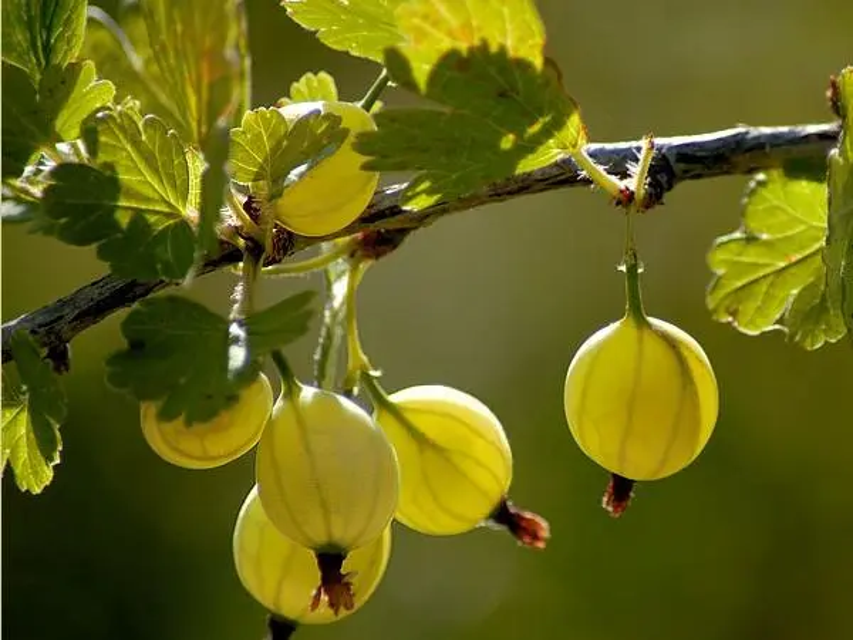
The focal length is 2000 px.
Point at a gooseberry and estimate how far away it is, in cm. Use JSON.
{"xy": [452, 464], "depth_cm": 21.7}
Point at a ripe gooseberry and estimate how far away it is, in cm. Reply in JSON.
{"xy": [640, 398], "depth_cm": 20.4}
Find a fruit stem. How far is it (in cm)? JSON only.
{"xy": [331, 323], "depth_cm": 22.9}
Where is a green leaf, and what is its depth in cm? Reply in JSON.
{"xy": [196, 353], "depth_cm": 18.4}
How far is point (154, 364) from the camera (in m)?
0.185
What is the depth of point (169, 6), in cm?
17.9
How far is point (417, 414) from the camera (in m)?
0.221
